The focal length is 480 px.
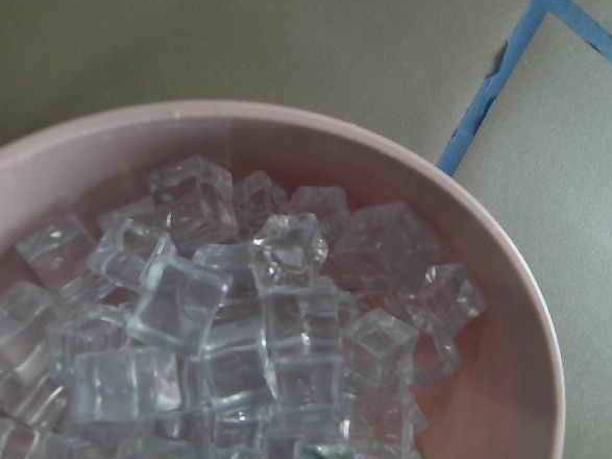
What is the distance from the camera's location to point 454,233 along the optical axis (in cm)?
14.5

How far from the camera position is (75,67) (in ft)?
0.62

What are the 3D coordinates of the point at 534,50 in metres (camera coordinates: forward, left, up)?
(0.229, -0.108, 0.084)

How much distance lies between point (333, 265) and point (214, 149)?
0.176 ft

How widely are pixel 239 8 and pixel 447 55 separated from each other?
0.10m

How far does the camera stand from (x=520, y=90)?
0.23 meters

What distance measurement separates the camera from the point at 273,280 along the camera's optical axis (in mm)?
154

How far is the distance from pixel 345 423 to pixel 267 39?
15.4 centimetres

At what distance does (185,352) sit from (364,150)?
0.268 ft

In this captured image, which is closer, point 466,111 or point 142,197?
point 142,197

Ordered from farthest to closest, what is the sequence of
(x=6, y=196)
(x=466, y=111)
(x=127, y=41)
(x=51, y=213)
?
1. (x=466, y=111)
2. (x=127, y=41)
3. (x=51, y=213)
4. (x=6, y=196)

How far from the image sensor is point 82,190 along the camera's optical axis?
5.90 inches

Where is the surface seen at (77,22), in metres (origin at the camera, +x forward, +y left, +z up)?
(0.185, 0.088, 0.080)

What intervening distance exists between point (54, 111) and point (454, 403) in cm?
19.3

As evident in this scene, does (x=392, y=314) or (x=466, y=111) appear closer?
(x=392, y=314)

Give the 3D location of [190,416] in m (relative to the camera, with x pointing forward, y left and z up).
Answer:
(0.161, 0.039, -0.063)

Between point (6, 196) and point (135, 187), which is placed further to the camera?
point (135, 187)

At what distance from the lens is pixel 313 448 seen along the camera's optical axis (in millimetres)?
154

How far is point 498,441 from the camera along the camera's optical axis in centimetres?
16.6

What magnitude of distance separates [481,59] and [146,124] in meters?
0.17

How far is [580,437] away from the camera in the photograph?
280mm

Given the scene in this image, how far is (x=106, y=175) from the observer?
14.7cm

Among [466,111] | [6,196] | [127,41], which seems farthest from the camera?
[466,111]
